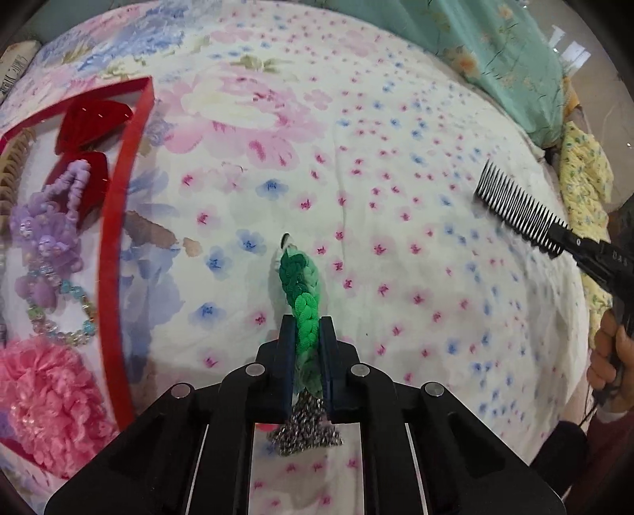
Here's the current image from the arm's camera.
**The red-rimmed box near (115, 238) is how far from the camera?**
0.110m

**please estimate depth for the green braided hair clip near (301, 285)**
0.124m

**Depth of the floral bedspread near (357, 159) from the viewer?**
0.195m

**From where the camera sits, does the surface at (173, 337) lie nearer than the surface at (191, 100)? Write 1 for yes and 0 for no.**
1

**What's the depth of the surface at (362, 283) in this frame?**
0.159m

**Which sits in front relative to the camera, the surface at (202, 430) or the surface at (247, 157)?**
the surface at (202, 430)

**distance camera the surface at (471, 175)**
0.223m

